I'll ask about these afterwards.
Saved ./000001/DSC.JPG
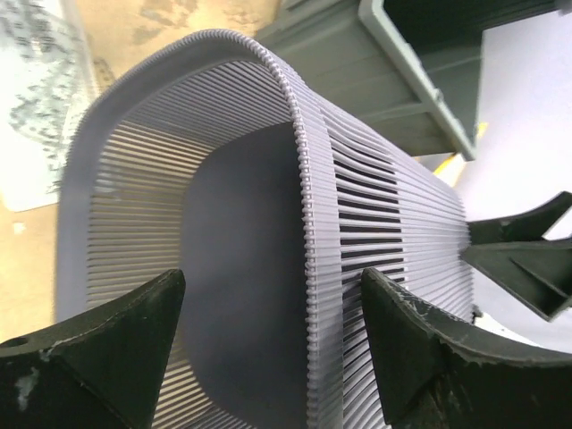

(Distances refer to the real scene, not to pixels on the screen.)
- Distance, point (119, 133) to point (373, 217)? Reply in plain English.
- They're about 15.7 cm apart.
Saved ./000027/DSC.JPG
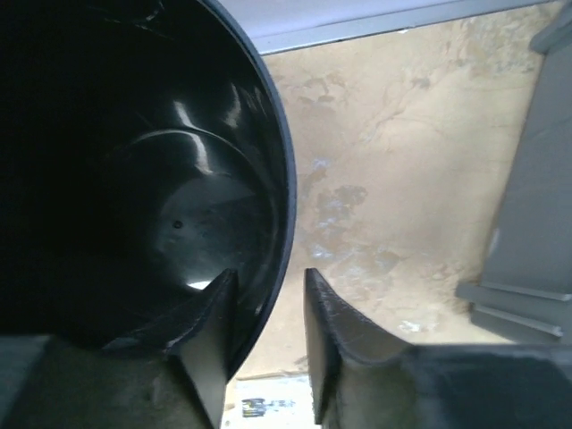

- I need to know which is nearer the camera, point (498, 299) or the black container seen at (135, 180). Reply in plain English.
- Pretty sure it's the black container seen at (135, 180).
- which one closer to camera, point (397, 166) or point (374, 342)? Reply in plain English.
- Point (374, 342).
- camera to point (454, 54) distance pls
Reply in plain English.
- I'd say 42.2 cm.
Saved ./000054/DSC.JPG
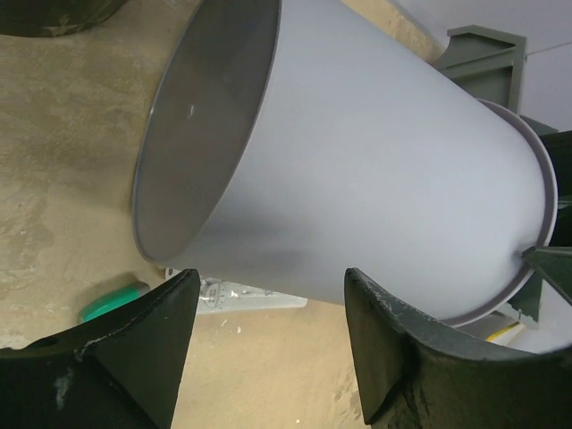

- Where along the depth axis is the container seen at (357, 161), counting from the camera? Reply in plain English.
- About 16.7 cm.
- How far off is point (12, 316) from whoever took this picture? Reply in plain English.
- Maybe 23.5 cm.
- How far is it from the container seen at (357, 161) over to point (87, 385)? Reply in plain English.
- 13.8 cm
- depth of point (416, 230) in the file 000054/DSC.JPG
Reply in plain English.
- Around 19.8 cm.
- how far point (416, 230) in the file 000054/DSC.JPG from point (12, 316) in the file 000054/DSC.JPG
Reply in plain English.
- They're about 27.1 cm apart.
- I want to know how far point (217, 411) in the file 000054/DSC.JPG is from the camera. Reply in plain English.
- It's 35.1 cm away.
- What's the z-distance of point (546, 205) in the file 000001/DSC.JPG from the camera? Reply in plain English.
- 35.5 cm.
